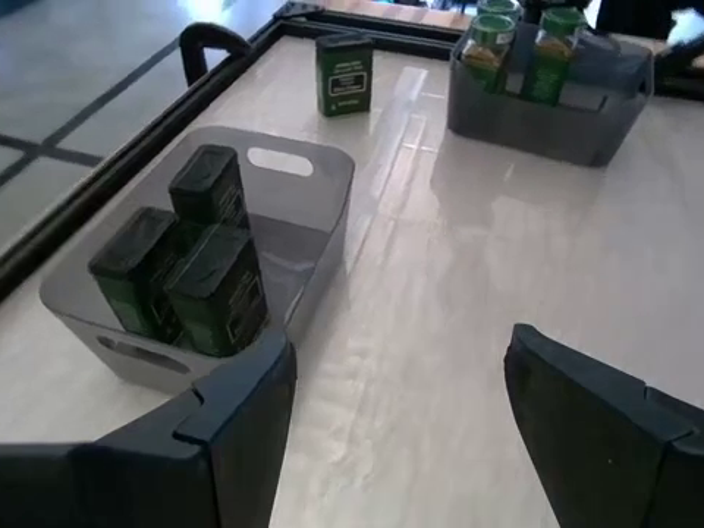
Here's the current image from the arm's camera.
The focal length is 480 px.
The forward distance from the fingertips along the gripper's axis to the grey tray near 297,204 is 11.8 inches.
The off-center distance of the grey tray near 297,204 from the gripper centerline is 2.4 inches to the left.
